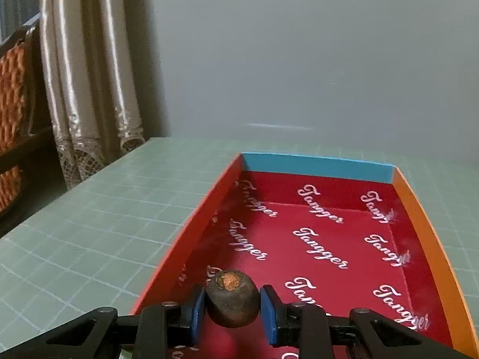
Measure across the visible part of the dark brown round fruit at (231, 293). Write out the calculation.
Actual size ≈ 2.8 cm
Edge pixels: (229, 270), (235, 328)
Size in pixels = sqrt((235 - 229)^2 + (328 - 270)^2) = 58 px
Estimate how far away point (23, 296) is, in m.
0.217
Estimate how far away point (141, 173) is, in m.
0.446
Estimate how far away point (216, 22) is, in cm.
50.2
